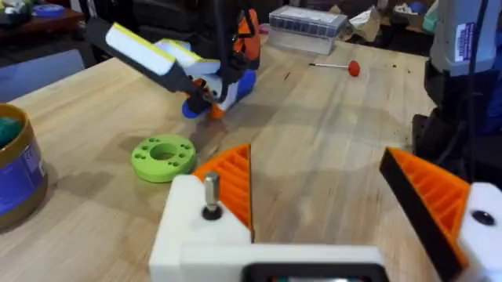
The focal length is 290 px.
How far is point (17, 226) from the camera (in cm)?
32.2
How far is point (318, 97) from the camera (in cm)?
60.2
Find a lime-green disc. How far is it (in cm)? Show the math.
Pixel: (162, 157)
Edges: (131, 158), (195, 158)
Size in the image = 195 − 131 = 64 px
Physical size ≈ 8.7 cm
Depth = focal length × physical size / size in the image = 290 × 8.7 / 64 = 39.4 cm
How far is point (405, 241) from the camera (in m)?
0.331
